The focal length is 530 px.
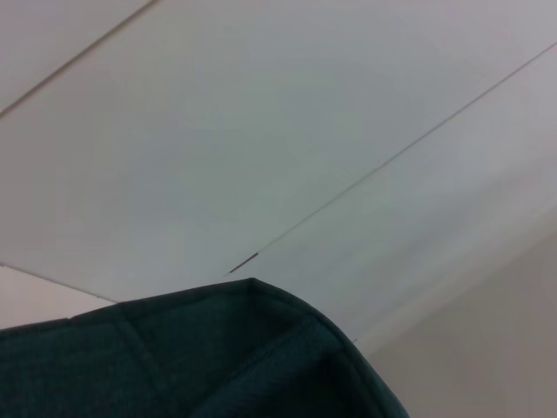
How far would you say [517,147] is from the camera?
32.97 inches

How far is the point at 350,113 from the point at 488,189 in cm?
51.0

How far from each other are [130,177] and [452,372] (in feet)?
4.63

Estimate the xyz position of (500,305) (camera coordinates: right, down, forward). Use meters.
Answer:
(0.684, 0.281, 1.605)

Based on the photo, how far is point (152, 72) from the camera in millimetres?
355

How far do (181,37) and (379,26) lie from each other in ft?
0.58

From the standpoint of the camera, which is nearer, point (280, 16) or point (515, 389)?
point (280, 16)

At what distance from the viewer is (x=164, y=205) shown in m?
0.48

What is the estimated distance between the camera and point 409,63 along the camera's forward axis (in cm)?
50.2

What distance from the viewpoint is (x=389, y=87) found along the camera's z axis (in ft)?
1.69

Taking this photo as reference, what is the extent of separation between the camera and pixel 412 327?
1.63 meters

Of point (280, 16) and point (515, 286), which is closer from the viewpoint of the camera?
point (280, 16)

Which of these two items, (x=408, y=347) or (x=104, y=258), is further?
(x=408, y=347)

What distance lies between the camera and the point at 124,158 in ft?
1.33

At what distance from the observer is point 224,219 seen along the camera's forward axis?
551mm

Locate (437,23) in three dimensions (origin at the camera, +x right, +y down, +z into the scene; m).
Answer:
(0.147, -0.168, 0.478)

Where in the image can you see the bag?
[173,366]

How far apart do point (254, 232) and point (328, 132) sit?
151 millimetres
